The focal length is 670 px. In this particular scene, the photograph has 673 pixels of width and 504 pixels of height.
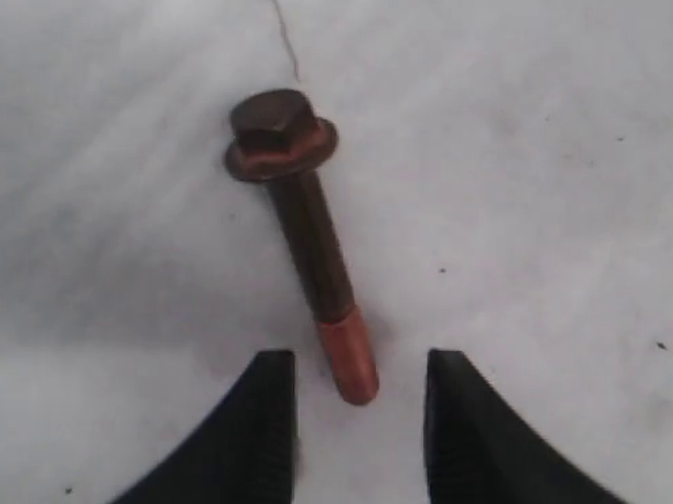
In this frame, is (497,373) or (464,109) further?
(497,373)

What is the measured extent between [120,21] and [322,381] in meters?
0.09

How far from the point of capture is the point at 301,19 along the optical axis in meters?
0.12

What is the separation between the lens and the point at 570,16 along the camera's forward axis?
13.5 cm

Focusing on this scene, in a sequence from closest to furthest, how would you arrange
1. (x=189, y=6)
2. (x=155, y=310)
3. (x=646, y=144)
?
(x=189, y=6), (x=155, y=310), (x=646, y=144)

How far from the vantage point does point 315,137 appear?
0.12 metres

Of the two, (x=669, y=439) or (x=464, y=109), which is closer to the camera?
(x=464, y=109)

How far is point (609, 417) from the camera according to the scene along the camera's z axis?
0.642 feet

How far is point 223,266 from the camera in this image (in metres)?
0.13

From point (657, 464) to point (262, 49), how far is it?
0.18 meters

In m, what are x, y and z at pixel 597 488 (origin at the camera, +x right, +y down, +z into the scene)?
(0.029, 0.027, 0.077)

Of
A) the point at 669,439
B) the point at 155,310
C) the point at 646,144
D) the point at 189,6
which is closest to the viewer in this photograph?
the point at 189,6

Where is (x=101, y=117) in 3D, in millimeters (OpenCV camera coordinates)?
(-40, -23, 114)

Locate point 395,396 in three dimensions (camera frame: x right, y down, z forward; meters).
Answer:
(0.014, 0.035, 0.164)

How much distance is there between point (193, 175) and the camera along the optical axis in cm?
12.3

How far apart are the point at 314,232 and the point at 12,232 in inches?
2.06

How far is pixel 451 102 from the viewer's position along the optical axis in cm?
13.4

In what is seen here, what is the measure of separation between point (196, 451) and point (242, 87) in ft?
0.21

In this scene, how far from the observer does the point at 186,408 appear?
0.14m

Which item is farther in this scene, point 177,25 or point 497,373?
point 497,373

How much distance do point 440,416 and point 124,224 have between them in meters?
0.07

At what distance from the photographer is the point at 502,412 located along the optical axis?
9.4 centimetres
